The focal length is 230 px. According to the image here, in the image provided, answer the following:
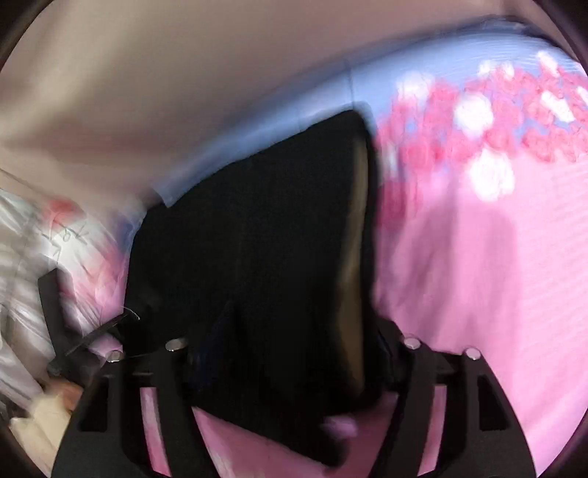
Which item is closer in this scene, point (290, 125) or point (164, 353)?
point (164, 353)

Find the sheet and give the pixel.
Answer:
[496,276]

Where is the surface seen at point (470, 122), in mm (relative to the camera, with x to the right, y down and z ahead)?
(127, -83, 107)

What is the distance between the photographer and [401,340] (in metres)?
0.077

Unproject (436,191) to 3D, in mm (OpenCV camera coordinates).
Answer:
(87, -29, 114)

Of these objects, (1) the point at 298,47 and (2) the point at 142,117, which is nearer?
(1) the point at 298,47

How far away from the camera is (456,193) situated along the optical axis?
0.105m

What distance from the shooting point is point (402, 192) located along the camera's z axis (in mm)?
129

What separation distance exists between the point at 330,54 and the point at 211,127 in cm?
15.8

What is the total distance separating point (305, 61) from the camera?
5.54 inches

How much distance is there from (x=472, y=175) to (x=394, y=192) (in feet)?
0.180

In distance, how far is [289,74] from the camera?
0.514 ft

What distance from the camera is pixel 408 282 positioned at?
4.26 inches

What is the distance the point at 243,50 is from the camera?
0.120 metres

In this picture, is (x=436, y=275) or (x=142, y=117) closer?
(x=436, y=275)

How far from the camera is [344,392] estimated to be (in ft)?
0.267

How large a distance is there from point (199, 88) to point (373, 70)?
0.171 metres

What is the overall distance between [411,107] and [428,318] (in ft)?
0.516
